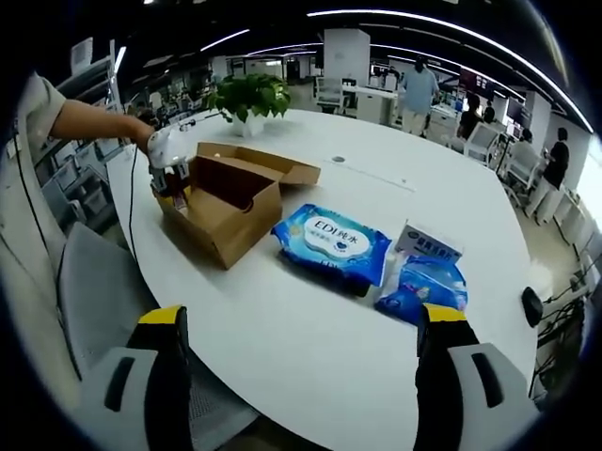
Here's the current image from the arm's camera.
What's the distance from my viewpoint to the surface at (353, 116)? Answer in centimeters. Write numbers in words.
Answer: three hundred seven centimetres
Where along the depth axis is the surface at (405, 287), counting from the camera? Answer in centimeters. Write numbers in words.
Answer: twenty-three centimetres
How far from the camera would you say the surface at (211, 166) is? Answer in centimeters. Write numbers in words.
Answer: forty-four centimetres
